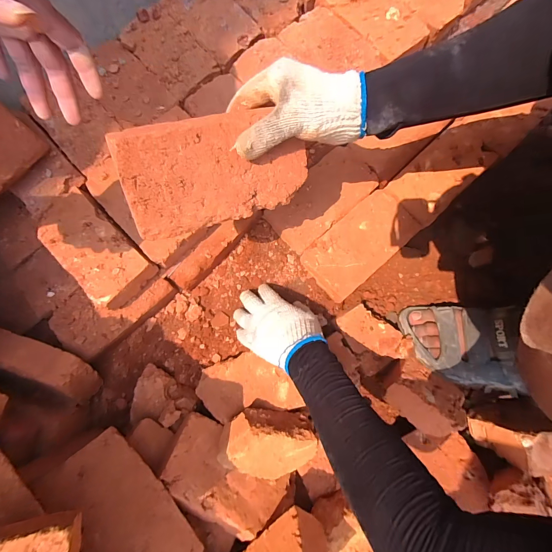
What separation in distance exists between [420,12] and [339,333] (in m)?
0.618

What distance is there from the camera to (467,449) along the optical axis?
1.539ft

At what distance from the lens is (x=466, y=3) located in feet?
1.992

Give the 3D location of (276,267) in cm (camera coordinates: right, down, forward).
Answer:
(0.0, -1.7, 59.5)

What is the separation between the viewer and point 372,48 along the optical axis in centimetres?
57.2

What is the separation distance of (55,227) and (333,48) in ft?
1.898

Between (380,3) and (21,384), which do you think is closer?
(21,384)

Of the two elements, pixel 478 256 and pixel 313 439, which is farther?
pixel 478 256

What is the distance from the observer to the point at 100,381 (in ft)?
1.816

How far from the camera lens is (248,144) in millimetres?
315

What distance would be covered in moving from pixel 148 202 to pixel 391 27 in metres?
0.586

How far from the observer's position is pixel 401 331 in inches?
20.32

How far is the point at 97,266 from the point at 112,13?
0.468m

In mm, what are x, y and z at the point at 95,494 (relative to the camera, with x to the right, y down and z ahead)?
(-204, 247, 353)

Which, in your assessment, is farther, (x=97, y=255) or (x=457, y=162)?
(x=457, y=162)

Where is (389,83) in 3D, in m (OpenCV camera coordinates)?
(0.112, -0.189, 0.306)

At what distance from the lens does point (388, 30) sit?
58.2cm

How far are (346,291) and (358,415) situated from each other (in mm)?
225

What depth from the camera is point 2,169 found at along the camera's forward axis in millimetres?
493

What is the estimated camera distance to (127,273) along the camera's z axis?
1.637 ft

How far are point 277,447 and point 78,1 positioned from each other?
771 mm

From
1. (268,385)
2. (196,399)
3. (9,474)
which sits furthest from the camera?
(196,399)

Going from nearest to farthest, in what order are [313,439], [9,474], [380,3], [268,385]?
[9,474]
[313,439]
[268,385]
[380,3]
